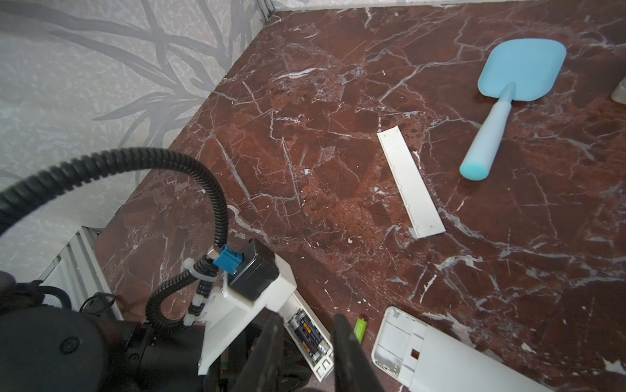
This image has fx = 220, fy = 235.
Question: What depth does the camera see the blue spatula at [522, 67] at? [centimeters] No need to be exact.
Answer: Around 27 centimeters.

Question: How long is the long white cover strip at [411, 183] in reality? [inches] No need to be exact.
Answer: Around 6 inches.

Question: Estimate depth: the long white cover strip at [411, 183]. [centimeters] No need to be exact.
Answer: Around 27 centimeters.

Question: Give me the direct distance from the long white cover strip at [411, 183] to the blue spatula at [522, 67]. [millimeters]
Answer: Around 186 millimeters.

